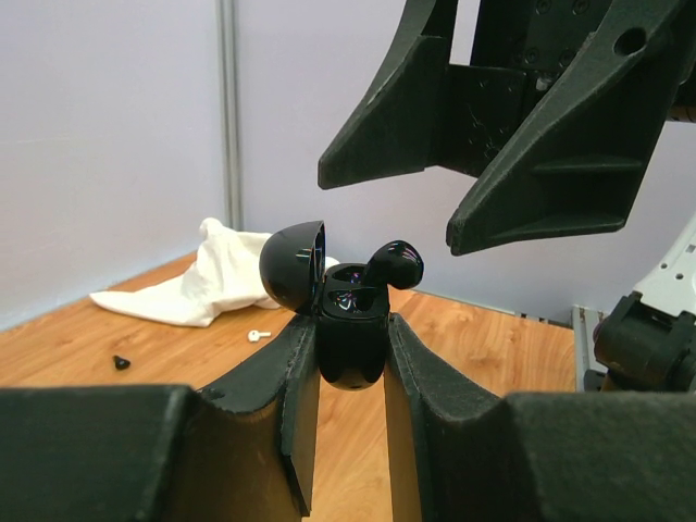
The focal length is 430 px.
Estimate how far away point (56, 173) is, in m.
0.606
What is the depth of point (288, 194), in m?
0.914
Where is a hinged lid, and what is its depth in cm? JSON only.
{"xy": [295, 264], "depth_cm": 11.4}
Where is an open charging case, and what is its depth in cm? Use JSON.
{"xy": [349, 336], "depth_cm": 11.2}
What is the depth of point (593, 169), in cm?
14.2
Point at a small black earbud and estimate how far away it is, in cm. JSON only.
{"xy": [122, 362], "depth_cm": 50.9}
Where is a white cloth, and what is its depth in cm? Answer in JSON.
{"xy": [216, 284], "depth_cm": 63.0}
